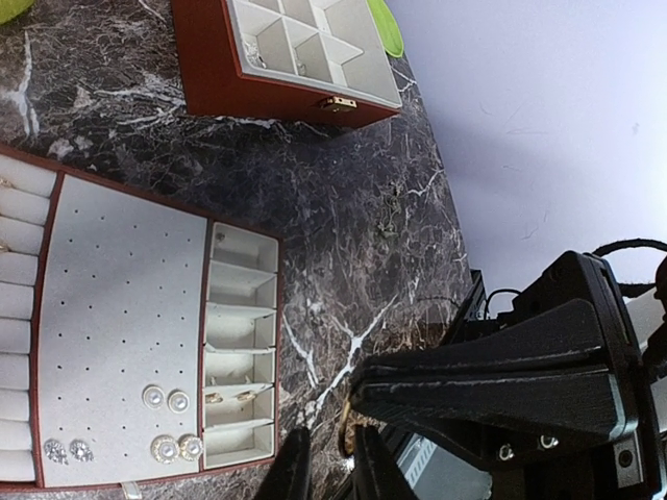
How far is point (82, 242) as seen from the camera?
142 mm

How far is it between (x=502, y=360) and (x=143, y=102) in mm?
235

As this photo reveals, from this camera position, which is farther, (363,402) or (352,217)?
(352,217)

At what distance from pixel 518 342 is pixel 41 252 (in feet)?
0.619

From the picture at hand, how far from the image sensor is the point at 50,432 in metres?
0.112

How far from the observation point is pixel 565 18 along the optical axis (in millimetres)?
464

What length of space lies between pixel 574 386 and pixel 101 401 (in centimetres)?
18.7

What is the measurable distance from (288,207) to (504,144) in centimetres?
53.7

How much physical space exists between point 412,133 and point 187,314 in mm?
467

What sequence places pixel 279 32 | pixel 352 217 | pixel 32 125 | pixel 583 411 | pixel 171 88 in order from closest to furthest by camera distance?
pixel 583 411 < pixel 32 125 < pixel 171 88 < pixel 279 32 < pixel 352 217

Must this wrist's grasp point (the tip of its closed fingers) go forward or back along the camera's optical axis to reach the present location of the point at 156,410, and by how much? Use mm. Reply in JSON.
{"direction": "forward", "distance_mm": 64}

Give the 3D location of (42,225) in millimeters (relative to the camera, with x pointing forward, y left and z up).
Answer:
(128, 129, 12)

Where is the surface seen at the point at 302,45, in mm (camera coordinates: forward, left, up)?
(312, 22, 202)

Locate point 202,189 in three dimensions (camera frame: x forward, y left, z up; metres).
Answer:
(0.228, 0.082, 0.041)

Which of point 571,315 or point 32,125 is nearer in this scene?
point 571,315

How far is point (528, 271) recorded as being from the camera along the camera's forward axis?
66.8 centimetres

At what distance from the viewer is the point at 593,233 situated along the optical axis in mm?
565

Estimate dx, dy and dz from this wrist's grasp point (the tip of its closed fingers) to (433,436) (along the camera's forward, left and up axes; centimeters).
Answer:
(1.3, -3.4, -0.8)

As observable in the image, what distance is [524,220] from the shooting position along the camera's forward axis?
2.114 ft

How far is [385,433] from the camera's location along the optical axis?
1.159 feet

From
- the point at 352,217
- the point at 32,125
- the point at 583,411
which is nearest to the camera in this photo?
the point at 583,411

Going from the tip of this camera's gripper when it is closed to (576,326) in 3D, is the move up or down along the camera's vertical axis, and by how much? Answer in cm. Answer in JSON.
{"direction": "up", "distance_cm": 3.0}

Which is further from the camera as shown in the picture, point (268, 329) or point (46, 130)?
point (268, 329)

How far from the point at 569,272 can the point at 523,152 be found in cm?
61.0

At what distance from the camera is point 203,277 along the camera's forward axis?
195 mm

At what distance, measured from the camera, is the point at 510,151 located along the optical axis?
0.621 meters

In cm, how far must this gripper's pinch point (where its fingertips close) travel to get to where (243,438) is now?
14.5
